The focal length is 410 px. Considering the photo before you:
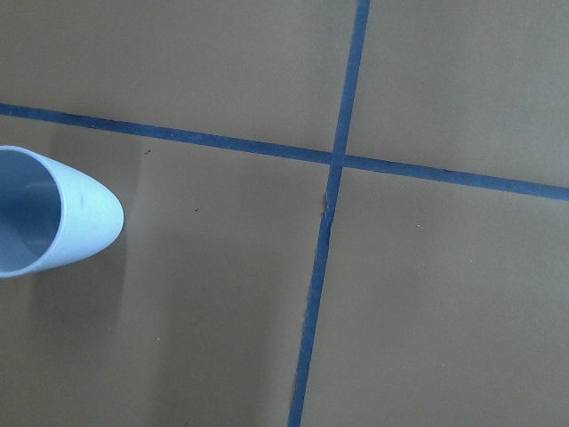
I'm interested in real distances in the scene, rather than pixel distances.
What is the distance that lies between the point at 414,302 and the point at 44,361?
1.029 ft

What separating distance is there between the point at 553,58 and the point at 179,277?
1.157 feet

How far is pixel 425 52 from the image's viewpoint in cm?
33.5

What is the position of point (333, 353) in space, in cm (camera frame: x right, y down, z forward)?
(3.9, 11.5, 33.3)

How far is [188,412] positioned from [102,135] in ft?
0.80

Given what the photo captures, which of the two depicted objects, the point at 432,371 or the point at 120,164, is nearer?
the point at 432,371

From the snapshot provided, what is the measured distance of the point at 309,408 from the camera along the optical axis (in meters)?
0.33

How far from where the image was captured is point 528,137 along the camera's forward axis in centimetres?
32.8

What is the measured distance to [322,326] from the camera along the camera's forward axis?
0.33 m

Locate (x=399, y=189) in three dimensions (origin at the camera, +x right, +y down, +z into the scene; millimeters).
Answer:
(92, -18, 333)

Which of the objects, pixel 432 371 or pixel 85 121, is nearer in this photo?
pixel 432 371

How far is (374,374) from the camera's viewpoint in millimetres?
331

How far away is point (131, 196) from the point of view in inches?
13.71

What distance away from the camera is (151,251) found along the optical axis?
0.35 meters

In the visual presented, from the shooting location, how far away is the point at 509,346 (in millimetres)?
325

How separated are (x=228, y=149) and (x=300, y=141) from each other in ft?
0.20

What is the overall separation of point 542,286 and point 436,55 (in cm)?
20.3

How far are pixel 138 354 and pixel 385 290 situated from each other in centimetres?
21.2

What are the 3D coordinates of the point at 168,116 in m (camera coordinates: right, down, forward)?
(-0.099, -0.081, 0.348)

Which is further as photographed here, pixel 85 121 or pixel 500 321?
pixel 85 121

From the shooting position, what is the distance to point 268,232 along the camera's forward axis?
339mm
